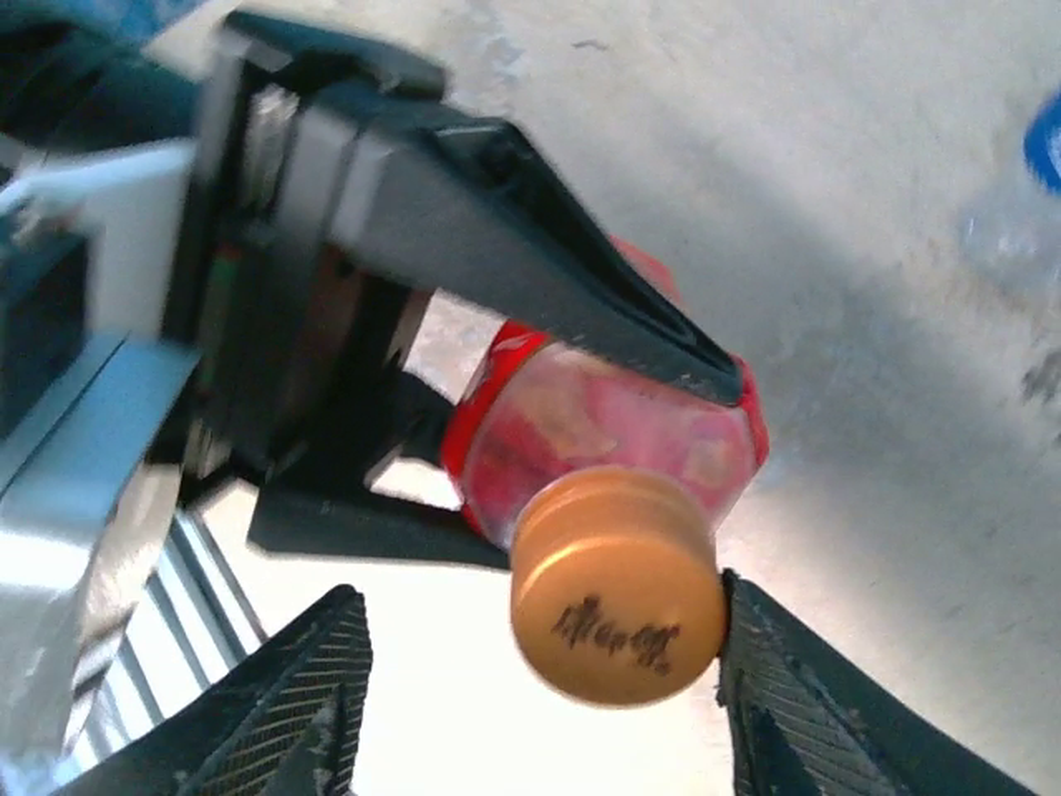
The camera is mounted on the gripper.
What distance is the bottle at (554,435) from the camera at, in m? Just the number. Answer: 0.120
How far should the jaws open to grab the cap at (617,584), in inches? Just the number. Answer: 1.1
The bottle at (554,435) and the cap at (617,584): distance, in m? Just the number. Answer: 0.040
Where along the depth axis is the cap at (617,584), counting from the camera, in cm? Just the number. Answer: 8.5
